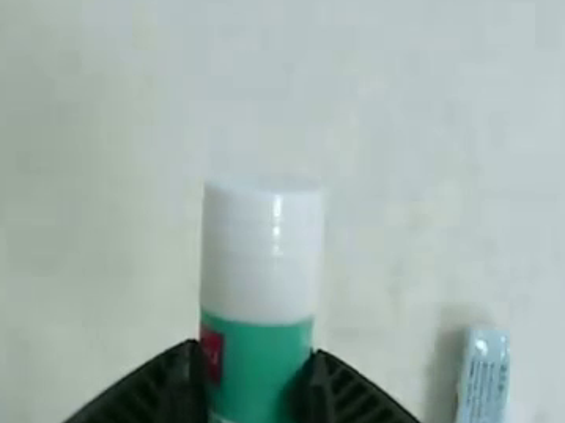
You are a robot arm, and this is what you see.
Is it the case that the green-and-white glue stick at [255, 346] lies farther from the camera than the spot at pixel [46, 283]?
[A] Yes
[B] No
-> B
